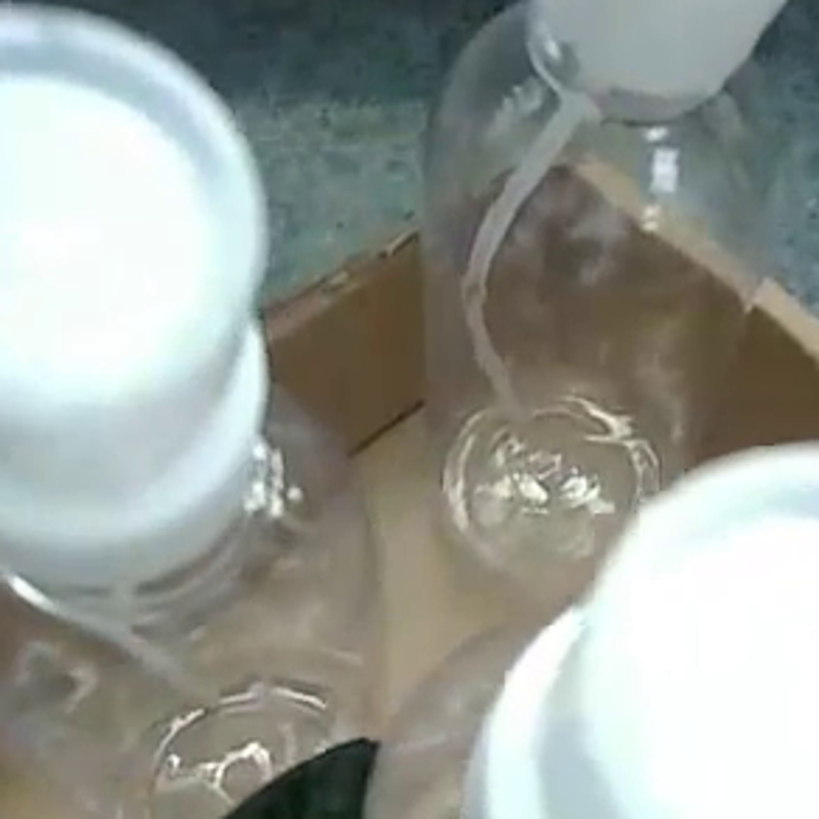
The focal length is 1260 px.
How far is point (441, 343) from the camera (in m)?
0.16
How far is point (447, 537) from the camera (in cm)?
20.3
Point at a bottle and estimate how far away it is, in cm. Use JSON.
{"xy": [596, 150], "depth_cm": 12.3}
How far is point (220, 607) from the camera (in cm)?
9.9
